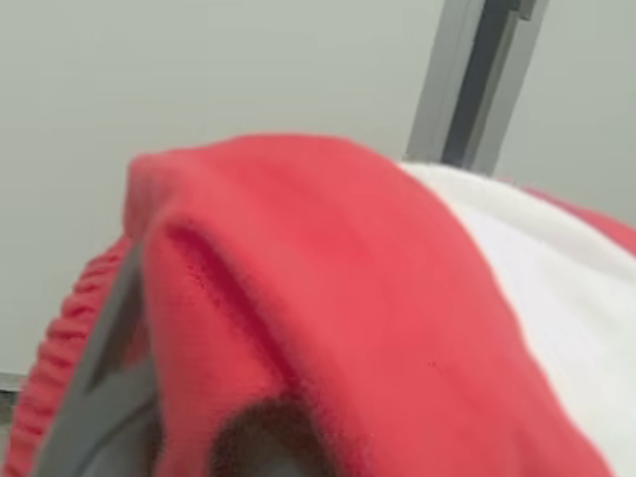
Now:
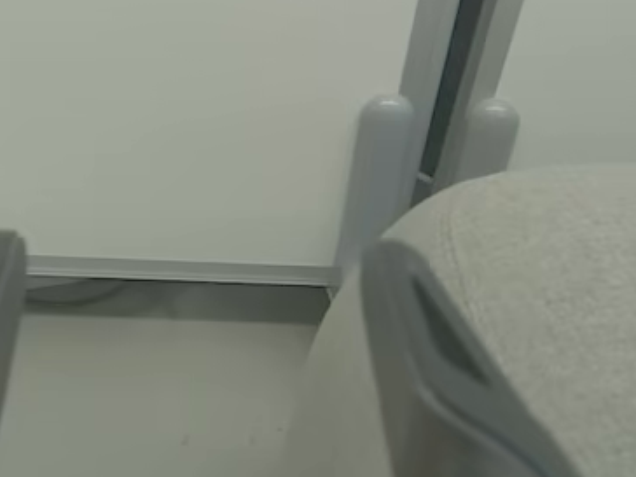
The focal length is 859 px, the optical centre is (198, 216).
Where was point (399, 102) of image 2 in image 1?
hidden
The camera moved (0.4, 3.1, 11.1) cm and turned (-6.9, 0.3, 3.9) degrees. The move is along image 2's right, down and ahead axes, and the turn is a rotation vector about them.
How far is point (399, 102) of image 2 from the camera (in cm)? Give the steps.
In image 1: hidden, so can't triangulate
Depth ≈ 63.4 cm
